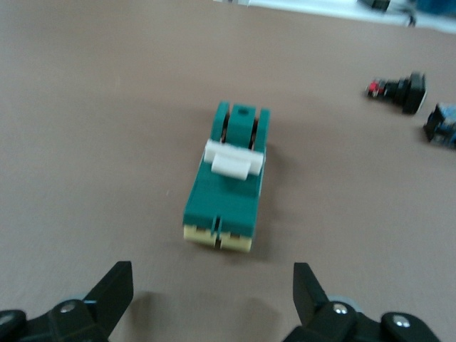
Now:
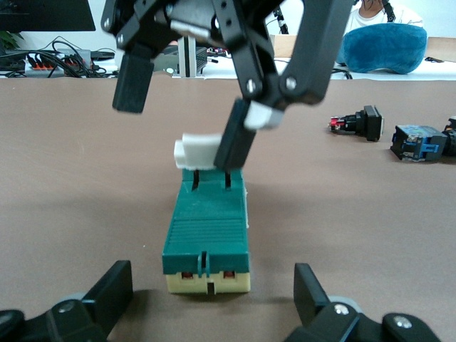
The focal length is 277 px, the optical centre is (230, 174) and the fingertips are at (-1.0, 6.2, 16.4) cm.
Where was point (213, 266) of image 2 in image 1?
[224, 228]
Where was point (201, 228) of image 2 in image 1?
[219, 193]
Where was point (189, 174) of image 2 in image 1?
[217, 131]
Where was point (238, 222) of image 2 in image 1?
[252, 195]
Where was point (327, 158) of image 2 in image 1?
[354, 128]
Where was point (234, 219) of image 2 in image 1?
[249, 191]
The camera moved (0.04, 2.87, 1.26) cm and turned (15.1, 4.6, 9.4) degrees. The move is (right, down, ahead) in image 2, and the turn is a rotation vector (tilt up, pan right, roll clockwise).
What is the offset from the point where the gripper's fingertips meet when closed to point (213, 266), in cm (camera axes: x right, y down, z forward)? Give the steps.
In image 1: (224, 228)
Lens distortion: small
Corrected for the turn = (224, 228) rotated by (-15.1, -4.6, -9.4) degrees = (216, 312)
Shift in y = 312 - 266 = 46 px
Pixels from centre = 312 - 174 = 138 px
Depth = (focal length × move down - pixels from centre × move ahead) / shift = (277 × 2.87 - 138 × 1.26) / 46 = (794.99 - 173.88) / 46 = 621.11 / 46 = 13.5 cm
Right of the camera = (x - centre x) × depth / focal length = (213 - 230) × 13.5 / 277 = -0.8 cm
Down from the camera = (y - centre y) × depth / focal length = (266 - 174) × 13.5 / 277 = 4.5 cm
From the fingertips = (right, down, depth) - fingertips = (-0.8, 4.5, 13.5) - (-1.0, 6.2, 16.4) = (0.2, -1.7, -2.9) cm
Is that point where the fingertips would close? no
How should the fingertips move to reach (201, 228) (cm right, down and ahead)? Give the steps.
In image 1: (219, 193)
Lens distortion: small
Corrected for the turn = (219, 193) rotated by (-15.1, -4.6, -9.4) degrees = (205, 273)
Shift in y = 273 - 228 = 45 px
Pixels from centre = 273 - 174 = 99 px
Depth = (focal length × move down - pixels from centre × move ahead) / shift = (277 × 2.87 - 99 × 1.26) / 45 = (794.99 - 124.74) / 45 = 670.25 / 45 = 14.9 cm
Right of the camera = (x - centre x) × depth / focal length = (201 - 230) × 14.9 / 277 = -1.6 cm
Down from the camera = (y - centre y) × depth / focal length = (228 - 174) × 14.9 / 277 = 2.9 cm
From the fingertips = (right, down, depth) - fingertips = (-1.6, 2.9, 14.9) - (-1.0, 6.2, 16.4) = (-0.6, -3.3, -1.5) cm
Is that point where the fingertips would close? no
